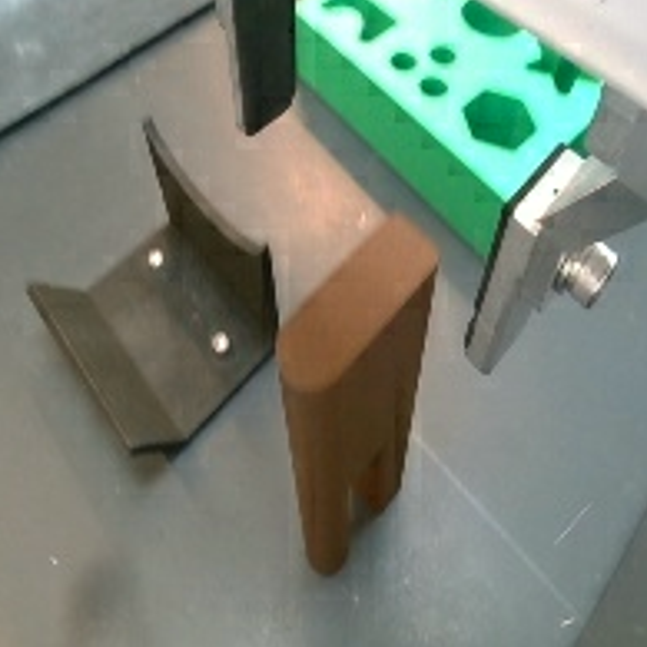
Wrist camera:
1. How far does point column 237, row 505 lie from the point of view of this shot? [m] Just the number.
0.297
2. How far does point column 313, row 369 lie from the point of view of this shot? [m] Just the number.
0.159
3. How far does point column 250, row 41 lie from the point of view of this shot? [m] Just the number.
0.146
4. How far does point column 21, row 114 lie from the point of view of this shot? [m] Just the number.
0.445
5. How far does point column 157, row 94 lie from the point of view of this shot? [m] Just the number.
0.464
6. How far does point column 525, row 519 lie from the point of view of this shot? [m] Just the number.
0.288
